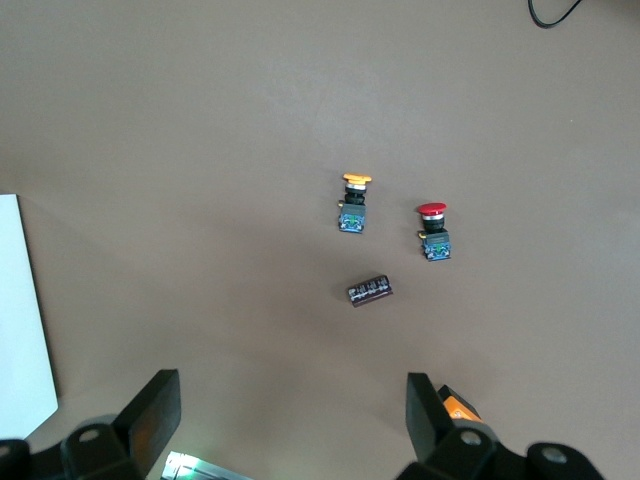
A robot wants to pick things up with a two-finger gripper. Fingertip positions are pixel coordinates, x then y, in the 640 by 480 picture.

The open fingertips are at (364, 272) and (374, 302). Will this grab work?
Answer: Yes

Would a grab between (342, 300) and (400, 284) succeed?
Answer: Yes

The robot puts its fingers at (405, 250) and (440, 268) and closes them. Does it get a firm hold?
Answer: No

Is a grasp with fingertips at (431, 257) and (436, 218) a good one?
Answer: No

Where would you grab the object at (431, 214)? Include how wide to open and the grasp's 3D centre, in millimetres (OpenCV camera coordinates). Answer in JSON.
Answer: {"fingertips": [[411, 233], [450, 228]], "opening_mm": 57, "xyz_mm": [157, -15, 560]}

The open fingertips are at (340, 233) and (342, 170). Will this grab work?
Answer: Yes

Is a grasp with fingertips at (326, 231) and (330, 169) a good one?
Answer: No

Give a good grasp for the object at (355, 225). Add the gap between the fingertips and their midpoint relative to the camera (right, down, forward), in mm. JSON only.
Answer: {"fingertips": [[334, 201], [371, 204]], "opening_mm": 52, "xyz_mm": [44, -55, 555]}

